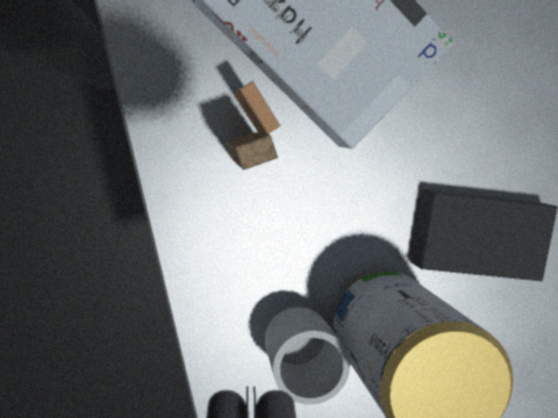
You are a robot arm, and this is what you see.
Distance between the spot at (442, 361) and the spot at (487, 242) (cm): 12.2 cm
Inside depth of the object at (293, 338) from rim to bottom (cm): 4.8 cm
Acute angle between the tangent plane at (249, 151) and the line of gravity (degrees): 89 degrees
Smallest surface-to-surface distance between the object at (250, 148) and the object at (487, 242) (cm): 11.8 cm
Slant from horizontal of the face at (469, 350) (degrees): 0 degrees
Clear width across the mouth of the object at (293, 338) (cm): 4.1 cm
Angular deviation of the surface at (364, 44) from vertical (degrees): 90 degrees
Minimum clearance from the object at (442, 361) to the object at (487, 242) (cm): 0.9 cm
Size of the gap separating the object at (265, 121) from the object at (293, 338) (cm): 12.5 cm
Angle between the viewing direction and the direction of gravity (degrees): 13 degrees
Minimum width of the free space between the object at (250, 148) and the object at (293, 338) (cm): 11.2 cm
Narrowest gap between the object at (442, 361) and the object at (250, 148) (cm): 11.5 cm
